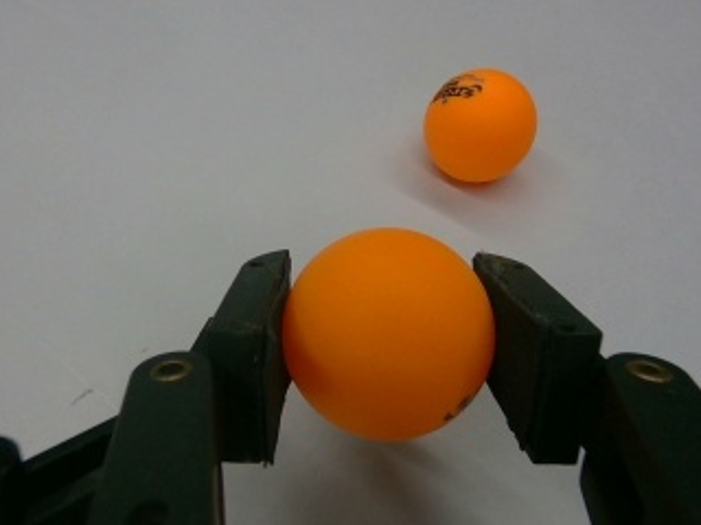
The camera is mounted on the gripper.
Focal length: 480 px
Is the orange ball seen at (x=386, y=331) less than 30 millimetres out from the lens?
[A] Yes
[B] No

B

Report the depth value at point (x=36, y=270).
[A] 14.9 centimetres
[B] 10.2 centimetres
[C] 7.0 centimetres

A

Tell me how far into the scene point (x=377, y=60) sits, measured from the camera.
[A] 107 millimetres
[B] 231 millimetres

B

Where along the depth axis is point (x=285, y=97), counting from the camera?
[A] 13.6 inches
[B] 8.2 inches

B

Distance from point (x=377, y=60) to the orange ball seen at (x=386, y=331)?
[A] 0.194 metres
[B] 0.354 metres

A

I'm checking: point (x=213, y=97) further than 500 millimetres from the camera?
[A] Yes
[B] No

B

